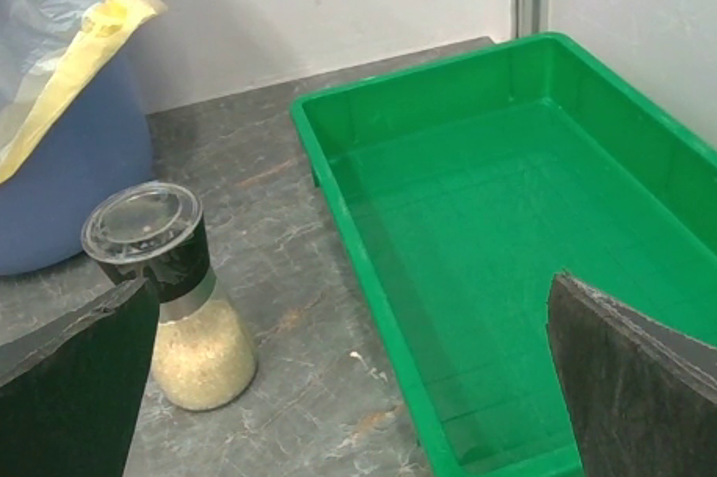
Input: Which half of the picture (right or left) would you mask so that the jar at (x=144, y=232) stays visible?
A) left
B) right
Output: B
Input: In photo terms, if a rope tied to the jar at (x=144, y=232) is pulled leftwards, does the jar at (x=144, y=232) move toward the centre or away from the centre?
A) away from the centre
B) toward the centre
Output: A
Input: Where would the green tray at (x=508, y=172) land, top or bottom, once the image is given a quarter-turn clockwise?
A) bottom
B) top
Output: A
